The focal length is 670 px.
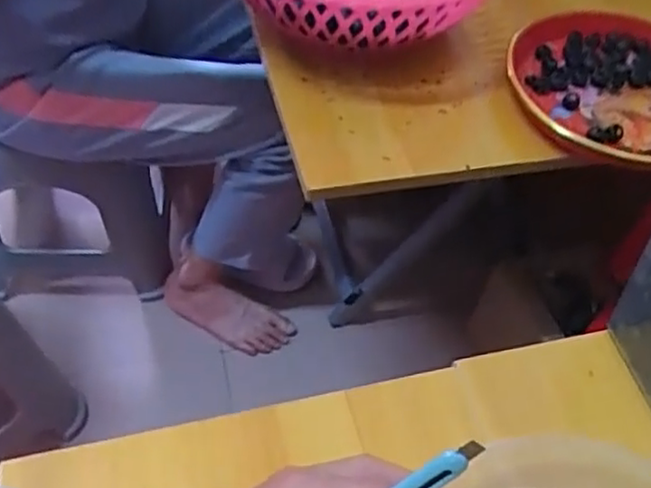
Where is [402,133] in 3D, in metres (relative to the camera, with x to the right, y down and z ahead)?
(0.073, -0.105, 0.653)

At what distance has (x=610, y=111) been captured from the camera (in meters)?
0.668

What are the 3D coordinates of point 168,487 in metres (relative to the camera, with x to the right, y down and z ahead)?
(-0.100, 0.155, 0.419)

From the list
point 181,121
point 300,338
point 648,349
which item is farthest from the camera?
point 300,338

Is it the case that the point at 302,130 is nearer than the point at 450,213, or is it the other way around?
the point at 302,130

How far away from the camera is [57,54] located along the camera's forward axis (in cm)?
73.0

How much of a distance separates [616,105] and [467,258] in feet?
1.314

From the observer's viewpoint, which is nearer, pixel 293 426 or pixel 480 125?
pixel 293 426

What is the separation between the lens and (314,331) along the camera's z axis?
1.062 m

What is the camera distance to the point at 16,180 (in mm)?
911

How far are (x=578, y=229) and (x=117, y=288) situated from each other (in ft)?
2.310

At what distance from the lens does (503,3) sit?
0.786 metres

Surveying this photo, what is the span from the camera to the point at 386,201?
1.095m

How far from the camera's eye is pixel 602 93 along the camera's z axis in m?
0.689

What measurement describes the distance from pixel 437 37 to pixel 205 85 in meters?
0.258

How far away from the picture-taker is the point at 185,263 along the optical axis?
3.433 feet

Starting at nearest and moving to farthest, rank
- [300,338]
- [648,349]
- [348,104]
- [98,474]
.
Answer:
[98,474], [648,349], [348,104], [300,338]

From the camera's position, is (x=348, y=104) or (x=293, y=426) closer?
(x=293, y=426)

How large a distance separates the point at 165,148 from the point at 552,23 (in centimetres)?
44.5

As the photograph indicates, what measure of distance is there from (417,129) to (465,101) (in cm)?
5.7

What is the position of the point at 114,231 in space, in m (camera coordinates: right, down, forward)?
(-0.324, -0.018, 1.033)

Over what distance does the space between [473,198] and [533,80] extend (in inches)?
10.86

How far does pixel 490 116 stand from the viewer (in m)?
0.697
